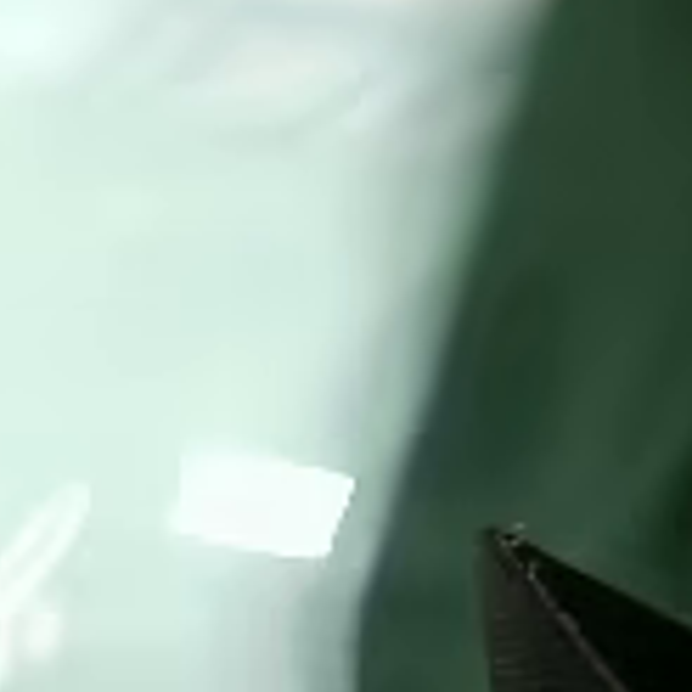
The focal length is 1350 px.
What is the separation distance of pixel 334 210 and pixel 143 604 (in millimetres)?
86

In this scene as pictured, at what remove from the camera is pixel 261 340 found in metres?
0.238

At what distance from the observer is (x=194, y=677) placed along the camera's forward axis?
0.273 meters

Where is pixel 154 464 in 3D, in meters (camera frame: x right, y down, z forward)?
(-0.034, 0.021, 0.240)

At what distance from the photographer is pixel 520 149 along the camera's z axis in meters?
0.236

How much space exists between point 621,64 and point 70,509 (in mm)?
123

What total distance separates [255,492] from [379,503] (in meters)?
0.027

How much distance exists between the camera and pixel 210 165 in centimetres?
21.7

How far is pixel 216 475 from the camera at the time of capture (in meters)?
0.249

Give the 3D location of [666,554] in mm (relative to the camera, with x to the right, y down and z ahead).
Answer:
(70, 46, 304)

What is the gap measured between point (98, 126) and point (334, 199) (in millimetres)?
43

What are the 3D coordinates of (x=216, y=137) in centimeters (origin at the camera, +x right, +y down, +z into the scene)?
(-2.1, -3.3, 21.5)

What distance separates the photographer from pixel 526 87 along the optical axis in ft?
0.754

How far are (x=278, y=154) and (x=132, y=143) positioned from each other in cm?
2.5

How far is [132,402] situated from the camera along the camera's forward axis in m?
0.231

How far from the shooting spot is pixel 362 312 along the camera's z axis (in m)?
0.242

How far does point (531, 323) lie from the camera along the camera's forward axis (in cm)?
25.7

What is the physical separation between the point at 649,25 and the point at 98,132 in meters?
0.094
